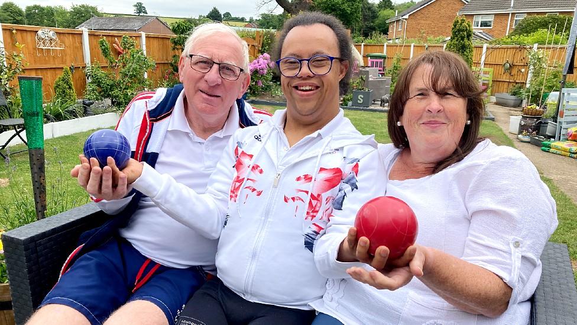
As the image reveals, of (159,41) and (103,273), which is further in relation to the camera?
(159,41)

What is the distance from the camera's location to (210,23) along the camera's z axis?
2240 mm

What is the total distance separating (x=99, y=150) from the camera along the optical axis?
1.61 metres

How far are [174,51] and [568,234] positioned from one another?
12.1 metres

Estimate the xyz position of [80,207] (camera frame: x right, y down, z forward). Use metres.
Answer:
(-1.09, 0.23, 2.12)

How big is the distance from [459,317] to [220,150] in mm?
1365

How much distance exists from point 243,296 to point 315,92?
3.09 feet

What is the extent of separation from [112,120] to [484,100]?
29.6ft

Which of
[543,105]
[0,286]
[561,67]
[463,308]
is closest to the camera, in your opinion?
[463,308]

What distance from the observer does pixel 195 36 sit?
7.11ft

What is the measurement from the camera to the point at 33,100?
6.95ft

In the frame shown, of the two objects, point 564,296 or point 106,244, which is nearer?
point 564,296

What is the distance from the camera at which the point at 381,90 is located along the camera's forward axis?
14.6 m

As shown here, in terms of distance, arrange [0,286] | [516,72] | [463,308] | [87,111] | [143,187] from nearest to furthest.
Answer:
[463,308], [143,187], [0,286], [87,111], [516,72]

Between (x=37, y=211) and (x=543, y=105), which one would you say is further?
(x=543, y=105)

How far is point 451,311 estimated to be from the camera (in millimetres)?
1461

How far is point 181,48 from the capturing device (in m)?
12.9

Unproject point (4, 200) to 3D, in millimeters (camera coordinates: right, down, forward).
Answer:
(-3155, 420, 4492)

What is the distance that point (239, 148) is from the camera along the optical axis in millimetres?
1954

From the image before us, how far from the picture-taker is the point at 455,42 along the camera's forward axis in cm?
1316

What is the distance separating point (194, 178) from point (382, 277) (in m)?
1.26

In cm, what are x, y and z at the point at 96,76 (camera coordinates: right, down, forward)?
(-468, -210, 984)

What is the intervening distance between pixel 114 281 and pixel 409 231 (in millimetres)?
1382
